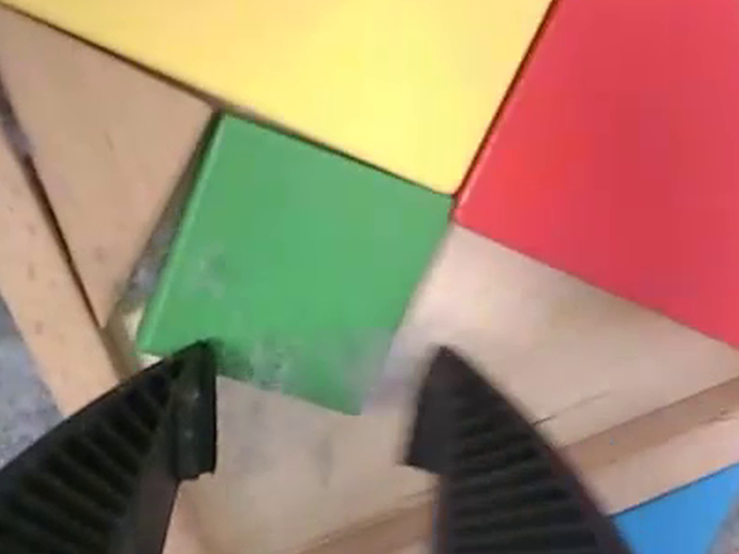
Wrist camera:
Query: How much jaw opening does the green square require?
Result: 1.5 in
Query: Estimate how far from the lens the tray is.
Result: 4.4 in
